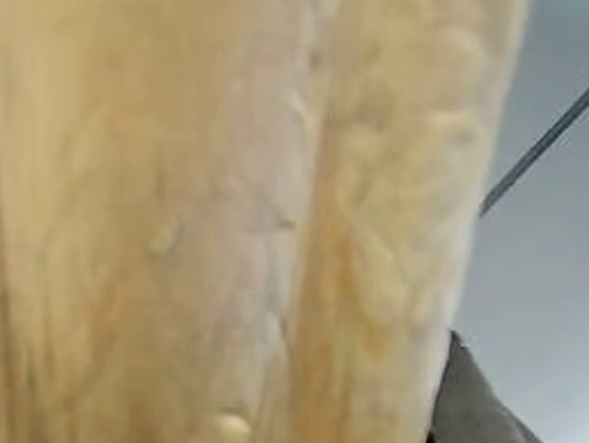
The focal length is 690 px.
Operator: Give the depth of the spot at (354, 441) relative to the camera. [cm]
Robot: 5.7
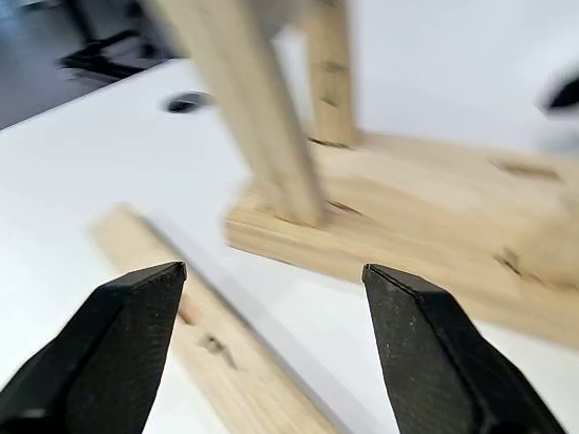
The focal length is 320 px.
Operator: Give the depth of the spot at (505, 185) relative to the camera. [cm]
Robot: 21.7
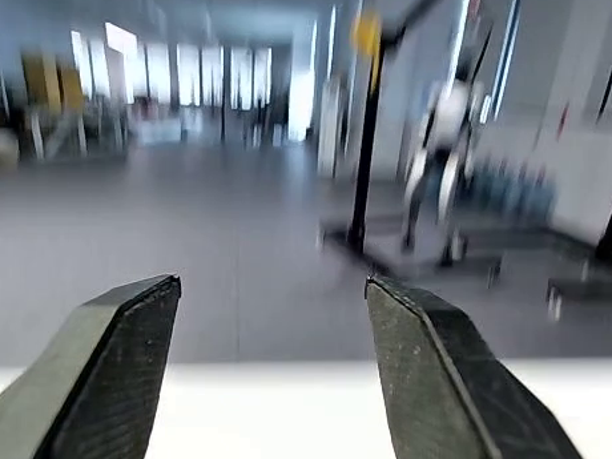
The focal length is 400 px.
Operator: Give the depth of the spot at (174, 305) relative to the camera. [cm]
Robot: 9.6
